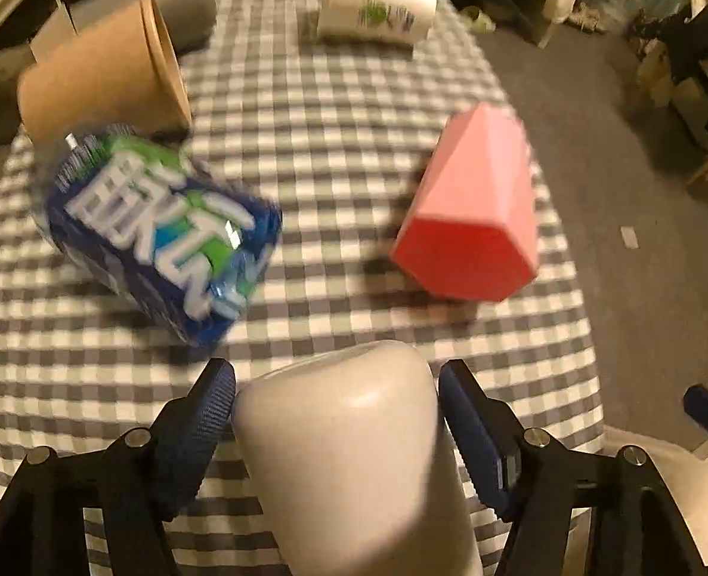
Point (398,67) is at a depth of 0.236 meters.
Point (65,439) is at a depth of 0.131 meters.
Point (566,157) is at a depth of 0.930 meters.
